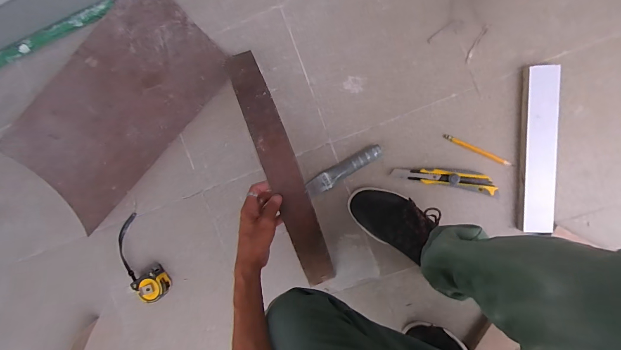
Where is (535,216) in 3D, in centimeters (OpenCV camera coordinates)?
(42.3, 7.7, 56.2)

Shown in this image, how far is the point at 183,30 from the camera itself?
0.653 meters

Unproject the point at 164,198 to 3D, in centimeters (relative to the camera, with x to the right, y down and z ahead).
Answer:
(-32.5, 5.2, 66.7)

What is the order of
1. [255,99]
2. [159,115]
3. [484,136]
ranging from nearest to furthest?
1. [255,99]
2. [484,136]
3. [159,115]

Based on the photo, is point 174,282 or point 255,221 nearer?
point 255,221

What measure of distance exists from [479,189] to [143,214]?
0.724 metres

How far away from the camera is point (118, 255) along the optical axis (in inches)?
27.00

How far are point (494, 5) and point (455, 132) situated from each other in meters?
0.238

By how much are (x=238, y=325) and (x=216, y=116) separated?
0.419 metres

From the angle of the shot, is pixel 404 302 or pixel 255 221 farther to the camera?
pixel 404 302

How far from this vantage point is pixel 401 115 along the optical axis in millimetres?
599

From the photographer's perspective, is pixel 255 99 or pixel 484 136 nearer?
pixel 255 99

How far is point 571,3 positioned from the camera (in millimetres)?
547

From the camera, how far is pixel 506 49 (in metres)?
0.561

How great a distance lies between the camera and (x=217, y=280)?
684 millimetres

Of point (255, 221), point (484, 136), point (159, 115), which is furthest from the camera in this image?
point (159, 115)

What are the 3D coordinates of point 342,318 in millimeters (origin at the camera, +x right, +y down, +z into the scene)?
(45, 203, 423)

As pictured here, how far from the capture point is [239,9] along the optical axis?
2.088 ft

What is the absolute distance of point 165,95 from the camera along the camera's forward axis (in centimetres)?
64.8

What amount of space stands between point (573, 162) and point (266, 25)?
2.194 feet

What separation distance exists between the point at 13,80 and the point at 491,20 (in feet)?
3.924

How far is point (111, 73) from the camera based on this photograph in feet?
2.195

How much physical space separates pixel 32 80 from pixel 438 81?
0.975 m
